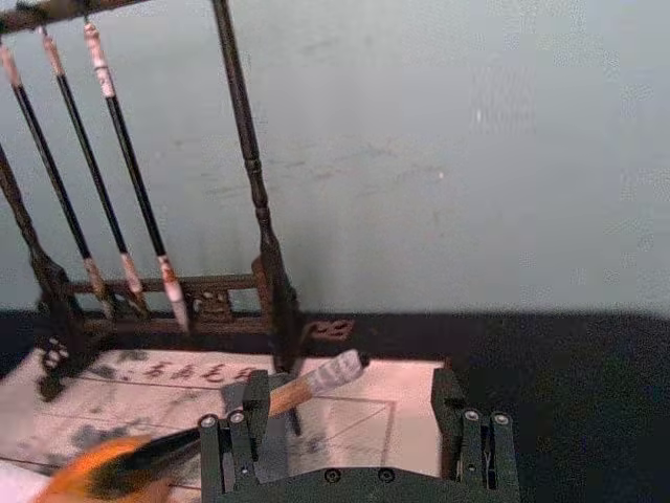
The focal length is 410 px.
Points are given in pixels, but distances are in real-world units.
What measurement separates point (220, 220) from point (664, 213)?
44.7 centimetres

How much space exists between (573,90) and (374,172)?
7.28 inches

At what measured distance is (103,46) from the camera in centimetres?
43.4

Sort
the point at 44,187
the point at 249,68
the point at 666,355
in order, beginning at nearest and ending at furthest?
the point at 666,355, the point at 249,68, the point at 44,187

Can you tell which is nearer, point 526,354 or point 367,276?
point 526,354

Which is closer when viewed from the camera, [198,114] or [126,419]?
[126,419]

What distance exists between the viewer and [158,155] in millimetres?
473

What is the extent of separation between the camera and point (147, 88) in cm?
44.2

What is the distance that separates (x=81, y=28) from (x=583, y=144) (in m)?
0.51

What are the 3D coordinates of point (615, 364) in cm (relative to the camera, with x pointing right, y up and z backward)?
(23.7, -9.4, -34.3)

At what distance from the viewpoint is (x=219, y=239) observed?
500mm

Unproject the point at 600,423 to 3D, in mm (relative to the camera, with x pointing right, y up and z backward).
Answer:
(193, -124, -294)

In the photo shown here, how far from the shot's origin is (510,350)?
0.38 metres

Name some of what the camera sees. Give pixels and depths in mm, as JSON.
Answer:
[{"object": "handle", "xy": [313, 383], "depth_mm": 214}]

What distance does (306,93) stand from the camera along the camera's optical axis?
0.40m

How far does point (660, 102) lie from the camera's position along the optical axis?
13.04 inches

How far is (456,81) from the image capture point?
14.32 inches

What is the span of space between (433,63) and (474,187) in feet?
0.39
